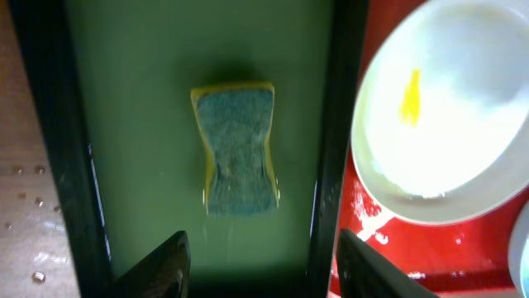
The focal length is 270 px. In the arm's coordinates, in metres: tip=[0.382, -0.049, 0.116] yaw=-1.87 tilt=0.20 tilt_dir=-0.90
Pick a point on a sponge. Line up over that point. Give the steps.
Sponge: pixel (232, 106)
Where the gripper would land: (248, 156)
Offset right in the image ≈ -0.010 m
Offset up in the image ≈ 0.036 m
Image right, in the arm's axes = (cos(yaw), sin(yaw)) = (cos(-1.87), sin(-1.87)) = (-0.295, -0.956)
Image up, in the arm's axes = (-sin(yaw), cos(yaw)) = (0.956, -0.295)
Move = offset right × image right + offset up × image up = -0.010 × (-0.295, -0.956) + 0.036 × (0.956, -0.295) = (0.037, -0.001) m
Goal = tip + move = (0.382, -0.049) + (0.037, -0.001) = (0.419, -0.050) m
Length of the move = √(0.037² + (-0.001)²) = 0.037 m
Lined up before the move (within 0.02 m)? 0.037 ≥ 0.02, so no
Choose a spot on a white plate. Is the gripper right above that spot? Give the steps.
White plate: pixel (455, 160)
Where the gripper would land: (248, 156)
Offset right in the image ≈ 0.184 m
Offset up in the image ≈ -0.016 m
Image right, in the arm's axes = (cos(yaw), sin(yaw)) = (cos(-1.87), sin(-1.87)) = (-0.295, -0.956)
Image up, in the arm's axes = (-sin(yaw), cos(yaw)) = (0.956, -0.295)
Move = offset right × image right + offset up × image up = 0.184 × (-0.295, -0.956) + (-0.016) × (0.956, -0.295) = (-0.070, -0.171) m
Goal = tip + move = (0.382, -0.049) + (-0.070, -0.171) = (0.312, -0.220) m
Length of the move = √((-0.070)² + (-0.171)²) = 0.185 m
Lined up (within 0.02 m)? 0.185 ≥ 0.02, so no
